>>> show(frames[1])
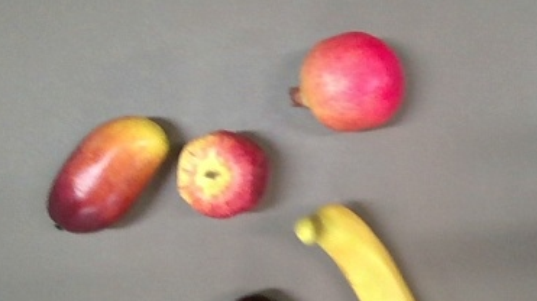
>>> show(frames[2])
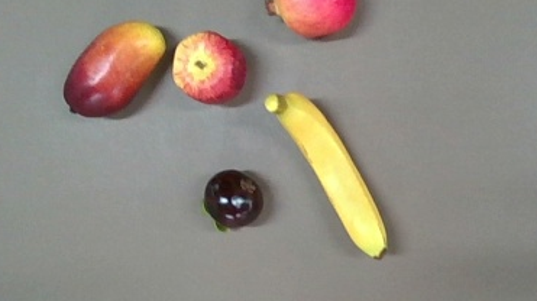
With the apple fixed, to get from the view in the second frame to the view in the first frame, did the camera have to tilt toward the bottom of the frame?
no
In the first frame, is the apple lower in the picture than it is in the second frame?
yes
